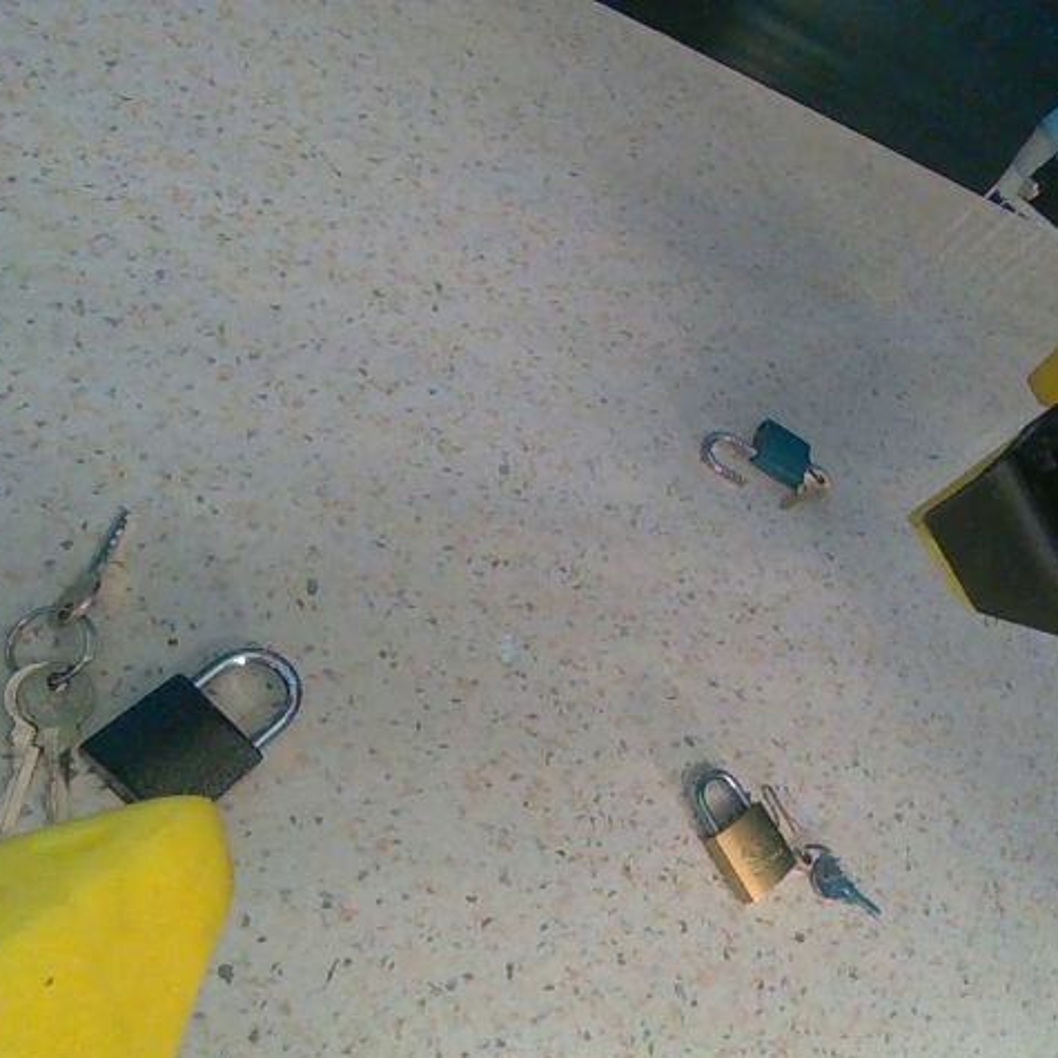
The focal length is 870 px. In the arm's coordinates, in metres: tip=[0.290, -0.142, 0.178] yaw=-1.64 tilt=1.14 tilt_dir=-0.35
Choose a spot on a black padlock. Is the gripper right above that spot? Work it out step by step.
Black padlock: pixel (188, 729)
Spot straight below the gripper: (304, 989)
Offset right in the picture: about -0.044 m
Offset up in the picture: about 0.055 m
Picture right, in the arm's axes = (cos(yaw), sin(yaw)) = (cos(-1.64), sin(-1.64)) = (-0.069, -0.998)
Picture up, in the arm's axes = (-sin(yaw), cos(yaw)) = (0.998, -0.069)
Move = offset right * picture right + offset up * picture up = -0.044 * (-0.069, -0.998) + 0.055 * (0.998, -0.069) = (0.058, 0.040) m
New position = tip + move = (0.290, -0.142) + (0.058, 0.040) = (0.348, -0.102) m
Distance to move = sqrt(0.058^2 + 0.040^2) = 0.070 m
Lined up (within 0.02 m)? 0.070 >= 0.02, so no
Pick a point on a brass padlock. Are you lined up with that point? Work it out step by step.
Brass padlock: pixel (747, 834)
Spot straight below the gripper: (304, 989)
Offset right in the picture: about 0.129 m
Offset up in the picture: about 0.054 m
Picture right, in the arm's axes = (cos(yaw), sin(yaw)) = (cos(-1.64), sin(-1.64)) = (-0.069, -0.998)
Picture up, in the arm's axes = (-sin(yaw), cos(yaw)) = (0.998, -0.069)
Move = offset right * picture right + offset up * picture up = 0.129 * (-0.069, -0.998) + 0.054 * (0.998, -0.069) = (0.045, -0.132) m
New position = tip + move = (0.290, -0.142) + (0.045, -0.132) = (0.335, -0.274) m
Distance to move = sqrt(0.045^2 + (-0.132)^2) = 0.139 m
Lined up (within 0.02 m)? 0.139 >= 0.02, so no
